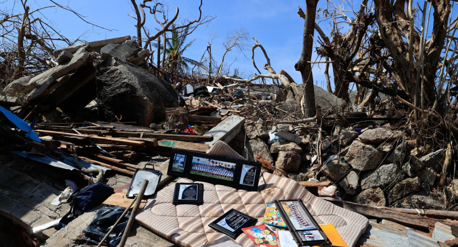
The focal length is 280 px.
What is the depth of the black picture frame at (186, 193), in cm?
346.9
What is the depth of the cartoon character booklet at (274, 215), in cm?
305.7
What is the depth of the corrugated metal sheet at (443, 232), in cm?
308.8
